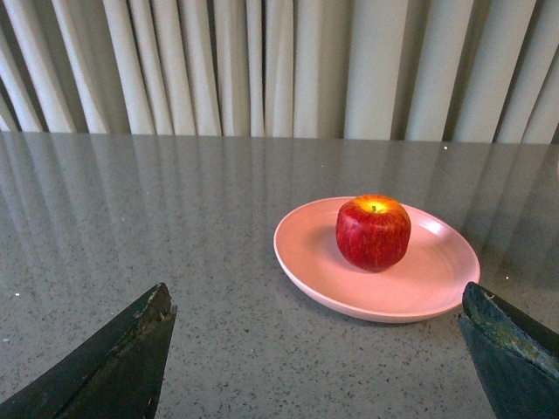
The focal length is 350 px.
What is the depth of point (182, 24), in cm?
62.0
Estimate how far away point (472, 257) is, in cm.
33.2
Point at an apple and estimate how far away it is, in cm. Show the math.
Position in the image: (373, 224)
Edge pixels: (373, 195), (373, 271)
Size in pixels = 271 − 195 = 76 px
Real size ≈ 7.4 cm
Distance = focal length × real size / size in pixels = 350 × 7.4 / 76 = 34.1 cm
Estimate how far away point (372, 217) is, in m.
0.32
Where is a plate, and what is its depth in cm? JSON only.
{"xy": [424, 285], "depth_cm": 32.9}
